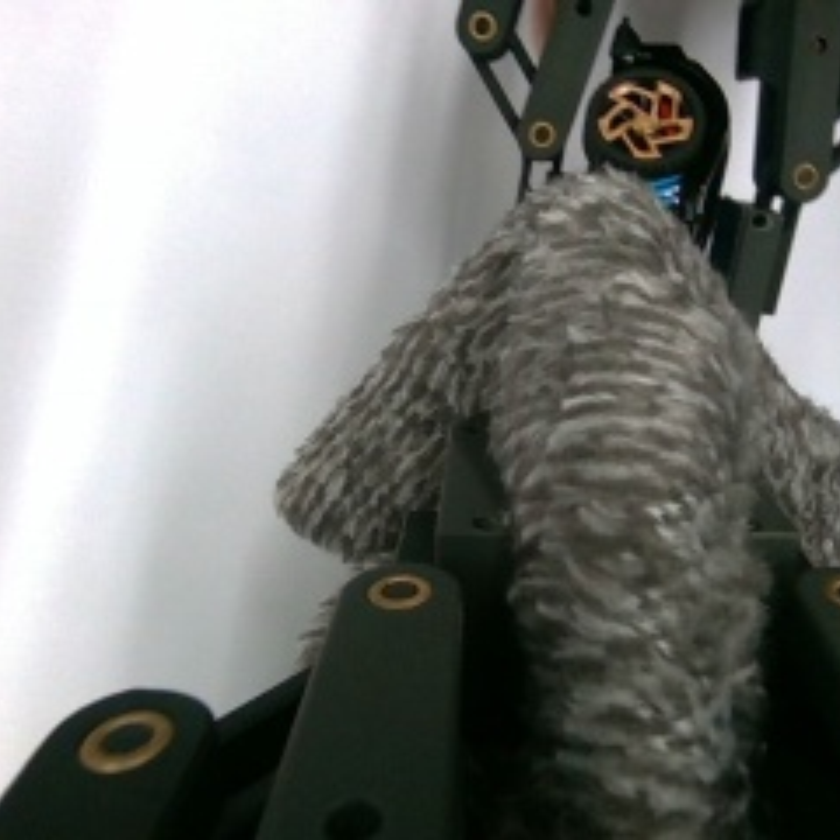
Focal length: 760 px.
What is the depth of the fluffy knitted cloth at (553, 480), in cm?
8.5
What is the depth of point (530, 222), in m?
0.090
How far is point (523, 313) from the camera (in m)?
0.086
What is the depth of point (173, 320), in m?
0.210
